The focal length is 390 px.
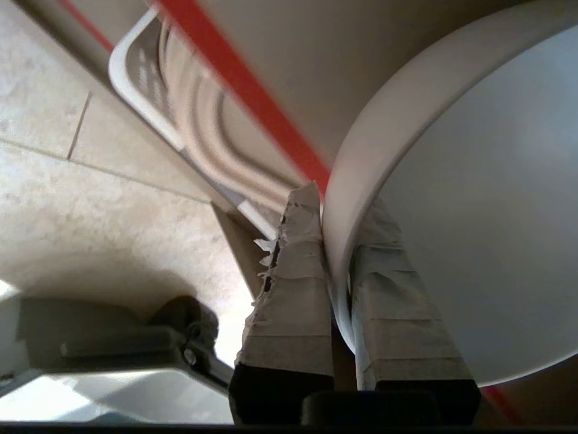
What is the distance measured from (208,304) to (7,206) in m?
0.374

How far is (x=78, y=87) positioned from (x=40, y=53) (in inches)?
2.11

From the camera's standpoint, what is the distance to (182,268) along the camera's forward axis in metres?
0.720

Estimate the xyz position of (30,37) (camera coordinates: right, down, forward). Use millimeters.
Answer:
(-310, -215, 478)

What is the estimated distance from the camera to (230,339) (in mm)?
843

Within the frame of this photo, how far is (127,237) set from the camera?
2.139ft

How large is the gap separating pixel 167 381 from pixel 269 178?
0.376 m

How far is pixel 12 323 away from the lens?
52.8cm

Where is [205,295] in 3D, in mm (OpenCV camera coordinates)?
(-163, 152, 768)

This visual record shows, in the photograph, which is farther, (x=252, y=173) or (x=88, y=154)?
(x=88, y=154)

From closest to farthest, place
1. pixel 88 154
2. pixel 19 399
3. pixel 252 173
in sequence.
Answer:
pixel 252 173, pixel 19 399, pixel 88 154

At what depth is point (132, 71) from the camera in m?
0.299

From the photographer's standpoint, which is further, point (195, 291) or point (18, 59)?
point (195, 291)

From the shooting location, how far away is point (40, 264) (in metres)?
0.617

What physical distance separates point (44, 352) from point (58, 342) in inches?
0.73

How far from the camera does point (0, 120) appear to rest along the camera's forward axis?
0.509 meters

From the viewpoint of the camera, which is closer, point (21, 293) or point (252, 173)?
point (252, 173)

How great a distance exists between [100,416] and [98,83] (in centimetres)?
38.7

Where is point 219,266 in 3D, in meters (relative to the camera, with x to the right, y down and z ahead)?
(-0.131, 0.092, 0.749)

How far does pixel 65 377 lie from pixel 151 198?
284 millimetres

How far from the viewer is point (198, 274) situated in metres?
0.740

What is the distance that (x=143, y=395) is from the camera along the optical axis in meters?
0.497

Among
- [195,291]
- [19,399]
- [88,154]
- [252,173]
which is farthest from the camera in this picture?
[195,291]
